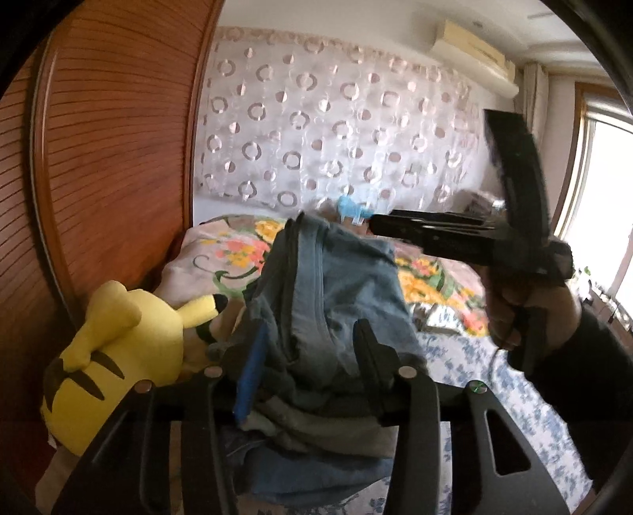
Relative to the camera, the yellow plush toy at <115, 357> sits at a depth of 10.6 inches.
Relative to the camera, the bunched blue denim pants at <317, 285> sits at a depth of 8.1 inches.
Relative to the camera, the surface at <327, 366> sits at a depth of 5.7 inches.
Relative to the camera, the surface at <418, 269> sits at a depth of 44.0 inches.
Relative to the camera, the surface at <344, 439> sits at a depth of 4.9 inches.
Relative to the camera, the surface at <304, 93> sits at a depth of 55.5 inches.
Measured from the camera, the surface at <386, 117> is 58.5 inches away.
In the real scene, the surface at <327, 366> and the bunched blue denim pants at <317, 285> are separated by 3.0 inches, point to point.
